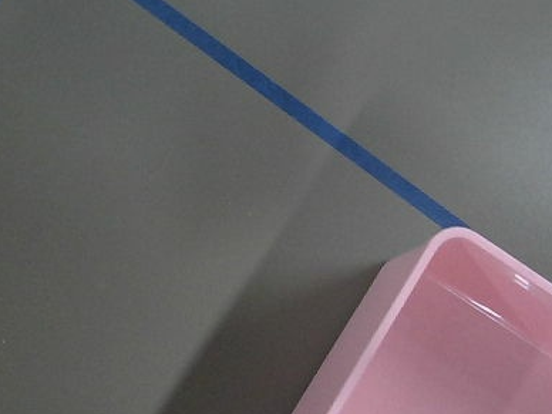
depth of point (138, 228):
361 mm.
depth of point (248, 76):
371 mm.
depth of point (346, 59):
375 mm.
